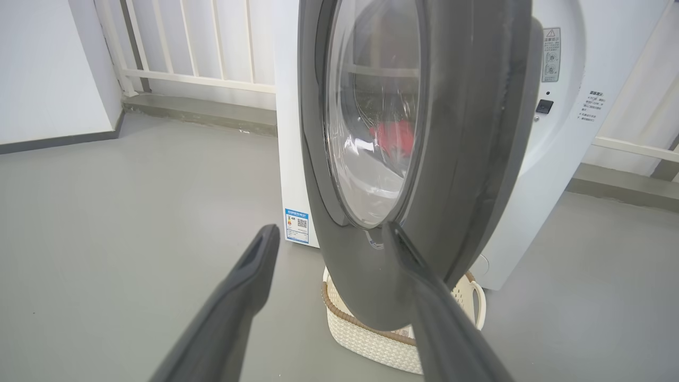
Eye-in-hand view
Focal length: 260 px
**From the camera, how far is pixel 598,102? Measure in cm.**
40.2

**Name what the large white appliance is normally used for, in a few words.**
Washing clothes

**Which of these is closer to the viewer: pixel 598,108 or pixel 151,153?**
pixel 598,108

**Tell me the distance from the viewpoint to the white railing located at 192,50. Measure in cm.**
138.7

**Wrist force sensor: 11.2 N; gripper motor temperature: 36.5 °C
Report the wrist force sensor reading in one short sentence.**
The wrist force sensor reads 11.2 N.

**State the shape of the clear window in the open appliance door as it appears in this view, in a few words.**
A tall, narrow oval

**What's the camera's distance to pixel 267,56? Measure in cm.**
130.9

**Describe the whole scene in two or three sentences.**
A white front-loading washing machine stands on a plain grey floor with its grey-rimmed door open toward the camera. A cream woven basket sits on the floor below the door, and white railings run along the wall behind. Two dark gripper fingers reach in from the bottom of the view.

